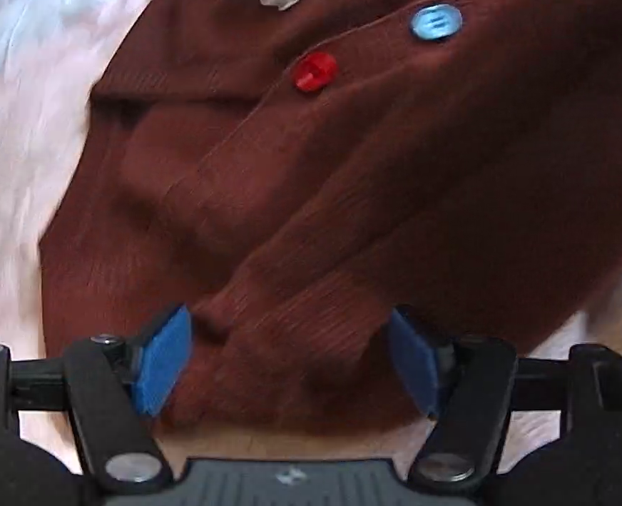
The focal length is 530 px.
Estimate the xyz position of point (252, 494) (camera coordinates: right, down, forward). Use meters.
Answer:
(-0.007, 0.030, 0.061)

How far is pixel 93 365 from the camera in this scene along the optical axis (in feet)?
0.289

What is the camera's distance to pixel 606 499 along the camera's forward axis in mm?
55

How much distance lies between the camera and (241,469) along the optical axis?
6.4 centimetres

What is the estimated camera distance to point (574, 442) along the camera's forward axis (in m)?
0.065

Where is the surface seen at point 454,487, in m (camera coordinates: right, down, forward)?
(0.019, 0.031, 0.062)

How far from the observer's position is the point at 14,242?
0.414 metres

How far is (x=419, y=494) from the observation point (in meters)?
0.061

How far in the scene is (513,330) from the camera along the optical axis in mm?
159

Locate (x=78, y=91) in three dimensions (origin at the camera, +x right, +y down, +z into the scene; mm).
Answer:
(-225, -151, 458)

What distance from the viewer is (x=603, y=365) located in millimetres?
85

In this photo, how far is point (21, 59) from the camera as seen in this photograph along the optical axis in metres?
0.568
